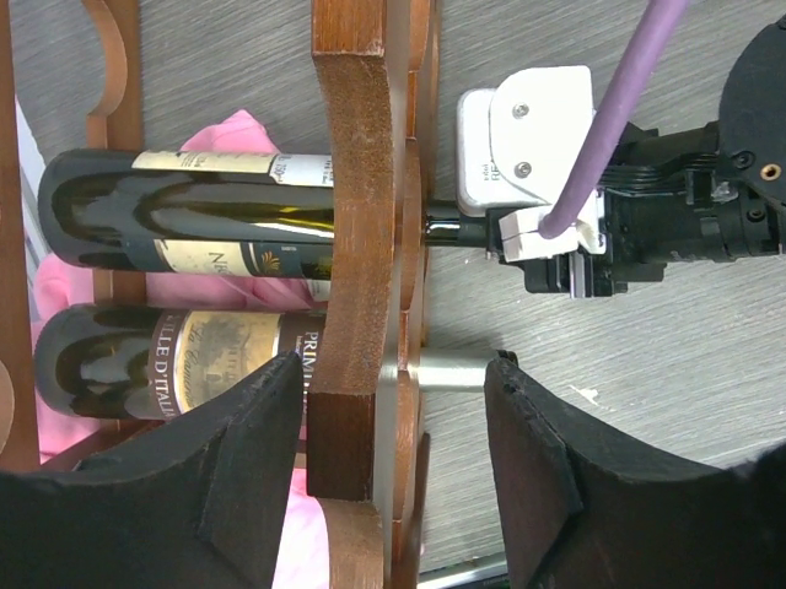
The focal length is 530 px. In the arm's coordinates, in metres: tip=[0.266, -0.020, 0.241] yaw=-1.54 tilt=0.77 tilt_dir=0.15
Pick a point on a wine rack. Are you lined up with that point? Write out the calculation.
Wine rack: pixel (376, 60)
Where the gripper would land, going straight down: (391, 361)
Offset right in the image ≈ 0.002 m
Offset up in the image ≈ 0.070 m
Image right, in the arm's axes = (cos(yaw), sin(yaw)) = (cos(-1.54), sin(-1.54)) = (0.031, -1.000)
Image up, in the arm's axes = (-sin(yaw), cos(yaw)) = (1.000, 0.031)
Move = offset right × image right + offset up × image up = 0.002 × (0.031, -1.000) + 0.070 × (1.000, 0.031) = (0.070, 0.000) m
New position = tip + move = (0.266, -0.020) + (0.070, 0.000) = (0.336, -0.020) m
Length of the move = √(0.070² + 0.000²) = 0.070 m
Lined up (within 0.02 m)? 0.070 ≥ 0.02, so no
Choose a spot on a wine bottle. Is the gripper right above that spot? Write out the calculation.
Wine bottle: pixel (152, 211)
Where the gripper would land, going straight down: (391, 361)
Offset right in the image ≈ -0.153 m
Offset up in the image ≈ 0.051 m
Image right, in the arm's axes = (cos(yaw), sin(yaw)) = (cos(-1.54), sin(-1.54)) = (0.031, -1.000)
Image up, in the arm's axes = (-sin(yaw), cos(yaw)) = (1.000, 0.031)
Move = offset right × image right + offset up × image up = -0.153 × (0.031, -1.000) + 0.051 × (1.000, 0.031) = (0.046, 0.155) m
New position = tip + move = (0.266, -0.020) + (0.046, 0.155) = (0.312, 0.135) m
Length of the move = √(0.046² + 0.155²) = 0.162 m
Lined up (within 0.02 m)? 0.162 ≥ 0.02, so no
